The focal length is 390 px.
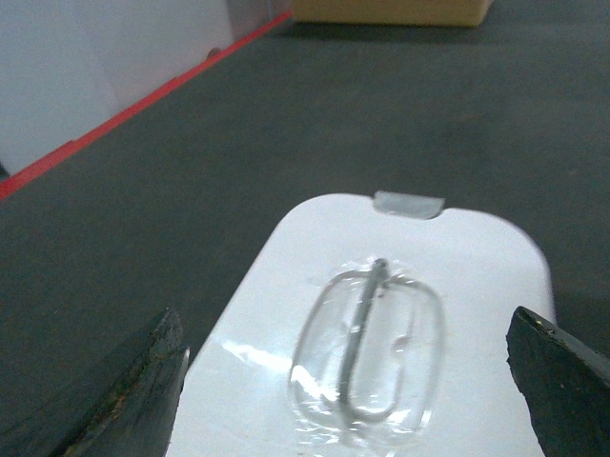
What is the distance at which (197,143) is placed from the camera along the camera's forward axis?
602 millimetres

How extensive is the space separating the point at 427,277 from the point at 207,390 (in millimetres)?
177

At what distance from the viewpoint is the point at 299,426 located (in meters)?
0.24

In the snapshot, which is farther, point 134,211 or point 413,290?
point 134,211

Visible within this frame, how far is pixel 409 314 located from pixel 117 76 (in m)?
0.68

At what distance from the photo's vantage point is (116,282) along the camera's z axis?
1.244ft

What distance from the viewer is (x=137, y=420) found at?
0.08 meters

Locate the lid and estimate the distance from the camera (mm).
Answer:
(457,276), 273 mm

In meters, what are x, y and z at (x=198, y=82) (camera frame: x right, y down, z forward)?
(-0.242, -0.331, 0.821)

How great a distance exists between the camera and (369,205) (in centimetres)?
36.4

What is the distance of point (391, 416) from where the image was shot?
0.24 m

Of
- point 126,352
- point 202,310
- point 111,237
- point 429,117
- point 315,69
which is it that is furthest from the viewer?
point 315,69

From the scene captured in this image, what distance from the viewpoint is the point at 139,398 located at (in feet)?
0.25

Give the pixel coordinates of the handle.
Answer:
(356, 331)

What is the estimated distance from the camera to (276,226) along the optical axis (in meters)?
0.42

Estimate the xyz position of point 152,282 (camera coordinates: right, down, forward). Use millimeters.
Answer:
(-155, 46, 375)

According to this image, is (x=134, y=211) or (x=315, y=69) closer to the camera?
(x=134, y=211)

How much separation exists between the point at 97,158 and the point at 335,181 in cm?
37.8

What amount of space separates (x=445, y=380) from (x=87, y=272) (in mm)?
356
